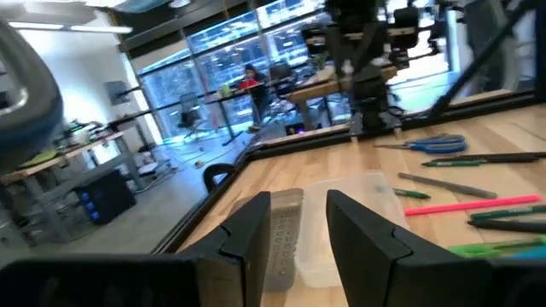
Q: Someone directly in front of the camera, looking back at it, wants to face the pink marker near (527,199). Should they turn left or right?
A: Left
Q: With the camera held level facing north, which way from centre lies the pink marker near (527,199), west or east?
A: East
